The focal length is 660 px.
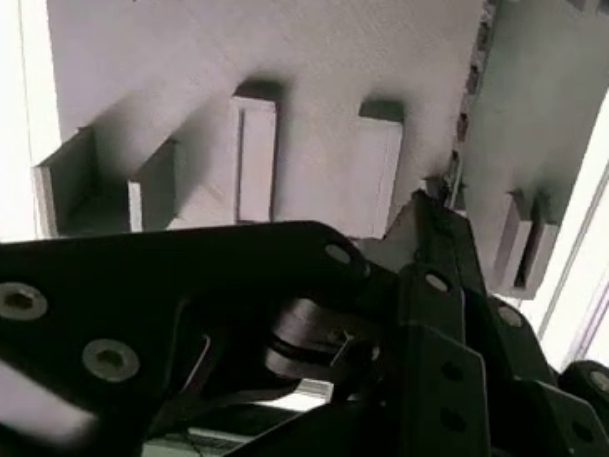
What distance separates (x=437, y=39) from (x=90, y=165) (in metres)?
0.146

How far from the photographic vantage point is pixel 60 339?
76mm

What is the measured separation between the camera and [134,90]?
0.268 meters

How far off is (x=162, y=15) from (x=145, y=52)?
0.016m

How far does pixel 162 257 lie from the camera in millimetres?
96

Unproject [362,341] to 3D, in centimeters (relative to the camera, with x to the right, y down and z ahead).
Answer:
(1.0, 1.9, 11.1)

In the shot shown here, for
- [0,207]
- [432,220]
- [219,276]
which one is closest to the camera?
[219,276]

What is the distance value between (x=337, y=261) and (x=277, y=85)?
157 mm

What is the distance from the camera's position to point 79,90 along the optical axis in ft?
0.890

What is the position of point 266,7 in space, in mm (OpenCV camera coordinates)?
(-13, -78, 245)

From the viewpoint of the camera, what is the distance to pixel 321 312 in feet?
0.356

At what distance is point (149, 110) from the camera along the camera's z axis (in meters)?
0.271

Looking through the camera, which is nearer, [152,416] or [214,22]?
[152,416]

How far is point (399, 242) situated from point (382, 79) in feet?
0.388

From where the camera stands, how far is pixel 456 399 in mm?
85

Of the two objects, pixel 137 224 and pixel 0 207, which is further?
pixel 0 207

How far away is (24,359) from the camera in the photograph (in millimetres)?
72

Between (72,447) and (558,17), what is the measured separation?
0.219 metres

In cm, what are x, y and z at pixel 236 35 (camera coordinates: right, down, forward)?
(-2.4, -7.0, 25.2)

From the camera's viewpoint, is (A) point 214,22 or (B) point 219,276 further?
(A) point 214,22

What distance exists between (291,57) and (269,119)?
2.4cm

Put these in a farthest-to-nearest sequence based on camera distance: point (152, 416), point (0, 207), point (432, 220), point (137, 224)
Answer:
point (0, 207) > point (137, 224) > point (432, 220) > point (152, 416)

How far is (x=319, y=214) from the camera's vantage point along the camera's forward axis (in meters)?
0.280
